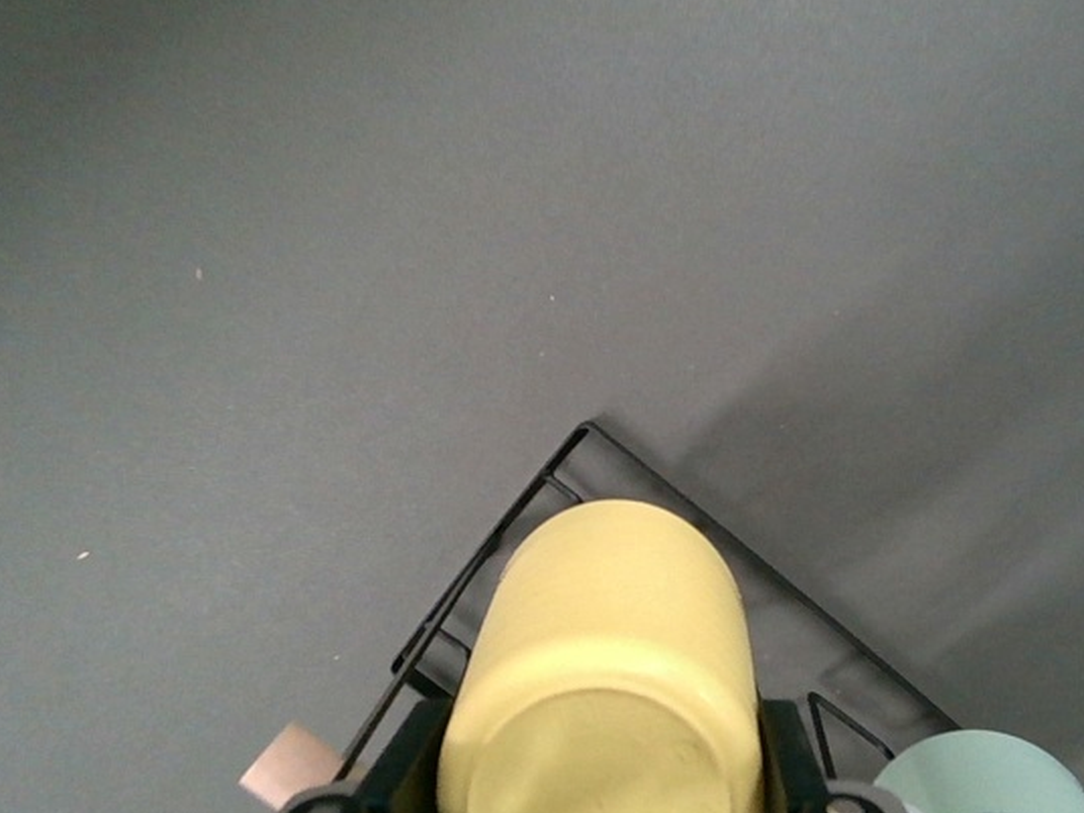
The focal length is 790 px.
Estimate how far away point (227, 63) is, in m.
0.29
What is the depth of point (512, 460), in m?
0.31
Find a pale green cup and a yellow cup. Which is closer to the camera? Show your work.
Pale green cup: pixel (1000, 775), depth ≈ 23.7 cm
Yellow cup: pixel (605, 735), depth ≈ 13.1 cm
Depths: 13.1 < 23.7
Closer to the camera: yellow cup
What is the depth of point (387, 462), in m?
0.31
